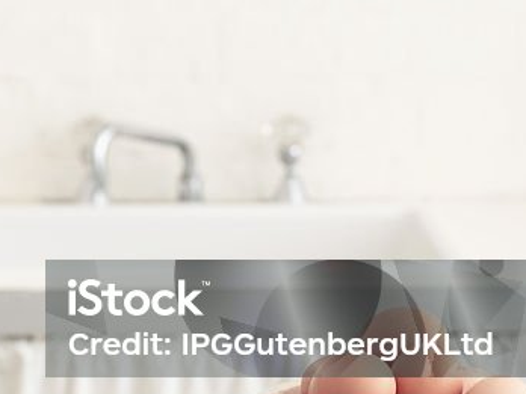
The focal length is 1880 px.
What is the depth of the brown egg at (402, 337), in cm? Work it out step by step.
Edges: (366, 335), (442, 335)
Actual span ≈ 5.1 cm
Span in the image = 442 − 366 = 76 px
Distance from the camera = focal length × actual span / span in the image = 1880 × 5.1 / 76 = 126.2 cm
